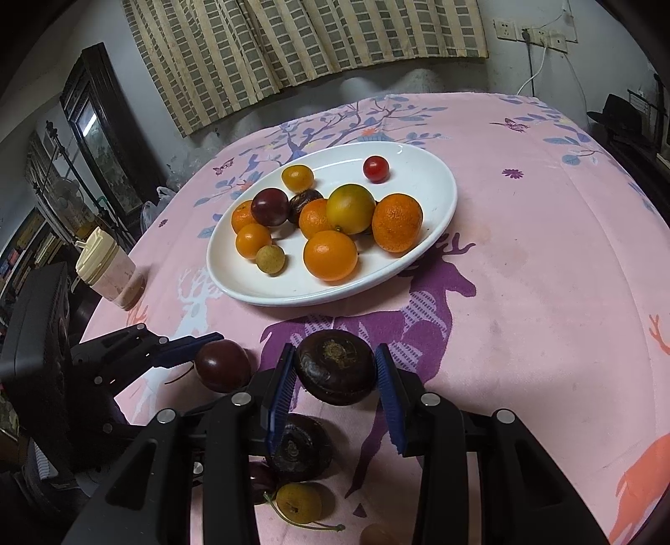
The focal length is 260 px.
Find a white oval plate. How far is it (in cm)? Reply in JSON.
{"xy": [440, 197], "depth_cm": 20.8}
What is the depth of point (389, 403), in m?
0.085
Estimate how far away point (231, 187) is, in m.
0.426
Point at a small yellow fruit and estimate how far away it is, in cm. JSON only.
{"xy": [298, 501], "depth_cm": 9.8}
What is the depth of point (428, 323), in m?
0.162
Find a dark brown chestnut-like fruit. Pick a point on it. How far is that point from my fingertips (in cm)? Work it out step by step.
Where the fingertips would meet: at (338, 356), depth ~ 12.9 cm
Dark brown chestnut-like fruit: at (335, 367), depth ~ 10.3 cm
Ahead = object depth - fingertip depth = 10.3 - 12.9 = -2.6 cm
Right of the fingertips ~ -0.2 cm
Down from the fingertips ~ -0.3 cm
Straight-line distance = sqrt(ahead**2 + right**2 + down**2) = sqrt((-2.6)**2 + (-0.2)**2 + (-0.3)**2) = 2.6 cm
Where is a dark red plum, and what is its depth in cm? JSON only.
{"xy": [223, 366], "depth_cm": 15.6}
